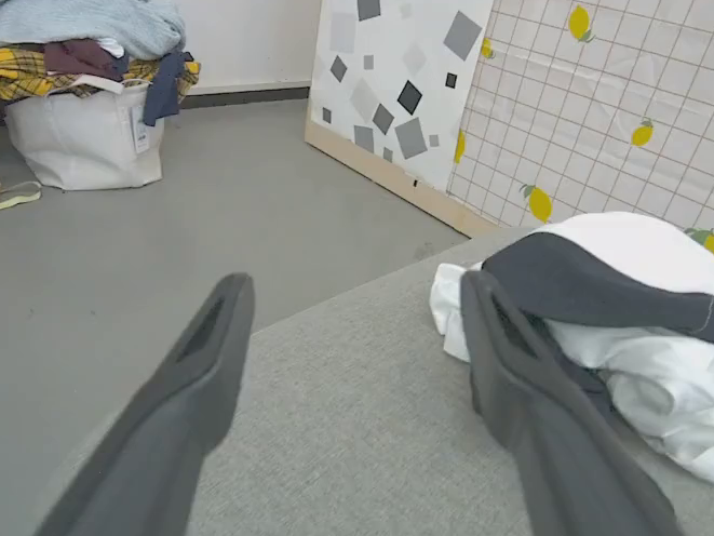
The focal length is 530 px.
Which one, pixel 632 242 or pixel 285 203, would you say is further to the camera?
pixel 285 203

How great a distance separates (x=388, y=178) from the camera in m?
1.44

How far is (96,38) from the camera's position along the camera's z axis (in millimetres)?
1043

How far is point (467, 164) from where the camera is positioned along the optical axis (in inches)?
49.11

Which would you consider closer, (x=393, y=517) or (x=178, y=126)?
(x=393, y=517)

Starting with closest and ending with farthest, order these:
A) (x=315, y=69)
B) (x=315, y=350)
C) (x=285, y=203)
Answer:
(x=315, y=350) < (x=285, y=203) < (x=315, y=69)

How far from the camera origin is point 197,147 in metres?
1.56

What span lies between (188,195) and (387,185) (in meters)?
0.53

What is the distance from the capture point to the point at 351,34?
1.38m

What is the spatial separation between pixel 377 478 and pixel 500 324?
0.18 m

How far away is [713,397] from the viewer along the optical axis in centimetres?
26.1

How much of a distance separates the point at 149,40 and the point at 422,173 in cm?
70.8

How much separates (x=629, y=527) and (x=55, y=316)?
38.47 inches

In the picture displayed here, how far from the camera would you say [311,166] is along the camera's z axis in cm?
156.2

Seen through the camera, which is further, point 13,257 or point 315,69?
point 315,69

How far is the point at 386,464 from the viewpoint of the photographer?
0.28m

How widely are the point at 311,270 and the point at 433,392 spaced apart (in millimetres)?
809

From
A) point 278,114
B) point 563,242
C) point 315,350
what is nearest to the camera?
point 563,242

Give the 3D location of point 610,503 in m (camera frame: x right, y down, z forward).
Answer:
(0.036, 0.033, 0.076)

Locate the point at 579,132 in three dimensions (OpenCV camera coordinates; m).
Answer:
(0.432, -0.266, 1.042)

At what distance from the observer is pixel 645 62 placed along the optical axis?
925 mm

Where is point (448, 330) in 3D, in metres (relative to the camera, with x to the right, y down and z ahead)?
(0.062, 0.042, 0.365)

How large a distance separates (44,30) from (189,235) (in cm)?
49.5
